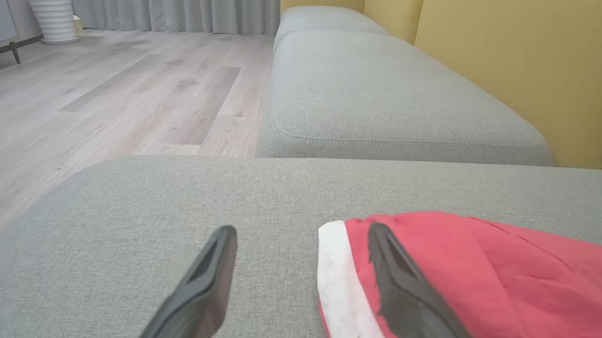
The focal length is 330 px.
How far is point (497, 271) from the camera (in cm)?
20.6
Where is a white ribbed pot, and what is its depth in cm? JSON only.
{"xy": [52, 5], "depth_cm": 257.0}
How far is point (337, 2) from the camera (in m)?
2.482
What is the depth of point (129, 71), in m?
2.101
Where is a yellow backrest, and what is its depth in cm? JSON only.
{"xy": [587, 29], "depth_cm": 59.4}
